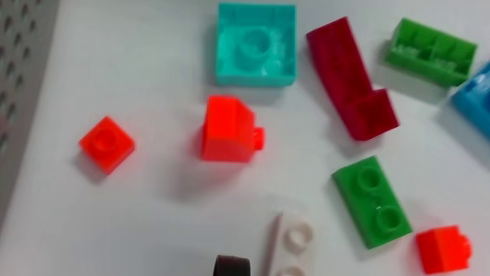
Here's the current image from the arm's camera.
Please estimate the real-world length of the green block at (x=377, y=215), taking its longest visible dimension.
I'd put the green block at (x=377, y=215) at 3.0 cm.
